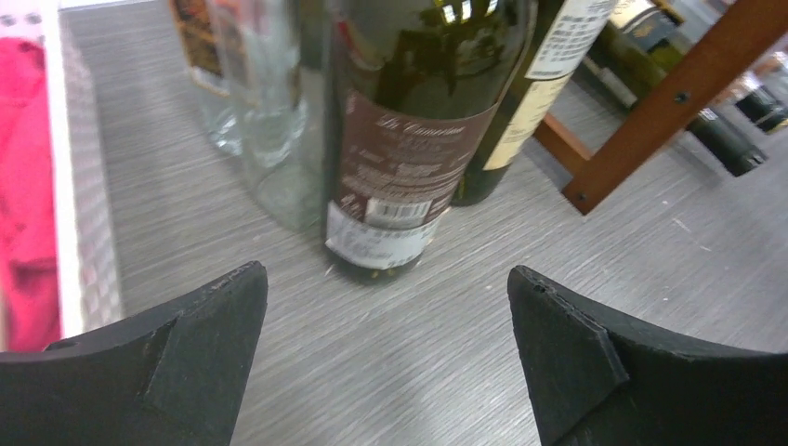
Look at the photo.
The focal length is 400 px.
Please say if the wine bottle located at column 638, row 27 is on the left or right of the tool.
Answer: Right.
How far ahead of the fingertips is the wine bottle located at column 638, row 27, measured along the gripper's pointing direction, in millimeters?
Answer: Roughly 307 mm.
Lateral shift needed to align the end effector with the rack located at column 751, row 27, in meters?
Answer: Right: 0.187 m.
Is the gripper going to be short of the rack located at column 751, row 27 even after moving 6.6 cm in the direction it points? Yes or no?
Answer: Yes.
